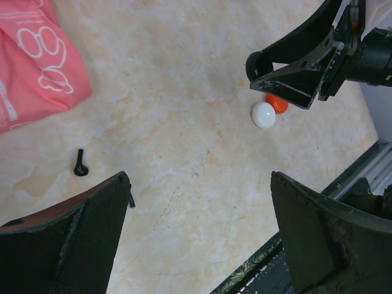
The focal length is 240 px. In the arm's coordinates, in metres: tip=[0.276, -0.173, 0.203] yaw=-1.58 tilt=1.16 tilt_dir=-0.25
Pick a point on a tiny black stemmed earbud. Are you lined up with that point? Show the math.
Tiny black stemmed earbud: pixel (78, 167)
Spot straight below the gripper: (133, 191)
Gap right in the picture ≈ -0.068 m
Gap up in the picture ≈ 0.024 m
Picture right, in the arm's axes = (cos(yaw), sin(yaw)) = (cos(-1.58), sin(-1.58)) = (-0.009, -1.000)
Picture up, in the arm's axes = (-sin(yaw), cos(yaw)) = (1.000, -0.009)
Move = gap right * picture right + gap up * picture up = -0.068 * (-0.009, -1.000) + 0.024 * (1.000, -0.009) = (0.025, 0.068) m
Goal = tip + move = (0.276, -0.173) + (0.025, 0.068) = (0.301, -0.105) m
Length of the move = sqrt(0.025^2 + 0.068^2) = 0.072 m
Lined up (within 0.02 m)? 0.072 >= 0.02, so no
